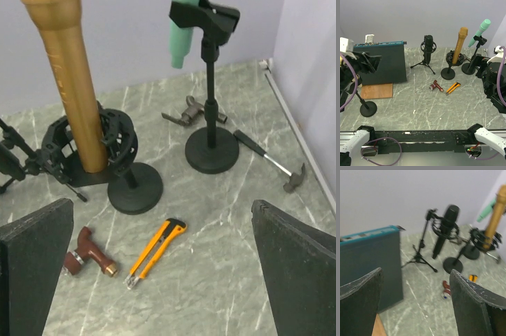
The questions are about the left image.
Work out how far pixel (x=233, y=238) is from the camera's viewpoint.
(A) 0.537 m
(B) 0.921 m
(A)
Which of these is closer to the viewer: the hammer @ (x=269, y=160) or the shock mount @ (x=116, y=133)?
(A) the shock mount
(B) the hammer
(A)
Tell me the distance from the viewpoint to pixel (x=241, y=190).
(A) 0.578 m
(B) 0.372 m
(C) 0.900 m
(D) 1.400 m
(A)
